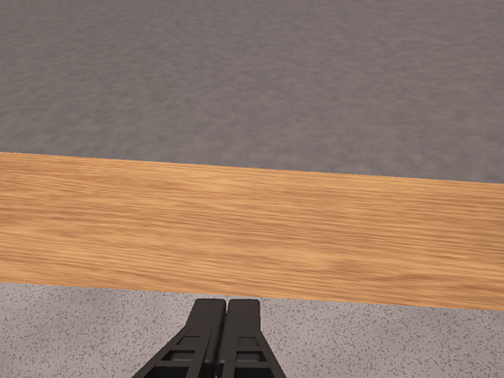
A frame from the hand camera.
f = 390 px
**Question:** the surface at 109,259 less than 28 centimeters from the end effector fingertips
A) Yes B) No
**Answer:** A) Yes

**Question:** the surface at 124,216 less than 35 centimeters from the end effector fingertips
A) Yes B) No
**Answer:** A) Yes

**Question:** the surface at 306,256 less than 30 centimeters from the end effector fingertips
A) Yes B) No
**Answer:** A) Yes

